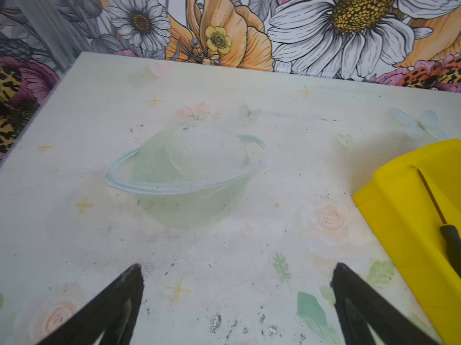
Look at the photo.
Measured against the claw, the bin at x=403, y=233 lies right.
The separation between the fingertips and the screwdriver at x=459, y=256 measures 14.3 inches.
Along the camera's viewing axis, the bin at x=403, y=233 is 10.2 inches out.
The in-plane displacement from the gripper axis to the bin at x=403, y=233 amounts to 8.7 inches right and 4.0 inches down.
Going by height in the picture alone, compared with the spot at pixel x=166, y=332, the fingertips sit higher.
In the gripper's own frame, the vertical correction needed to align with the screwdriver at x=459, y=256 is 5.5 inches down.
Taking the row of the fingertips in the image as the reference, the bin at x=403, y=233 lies above it.
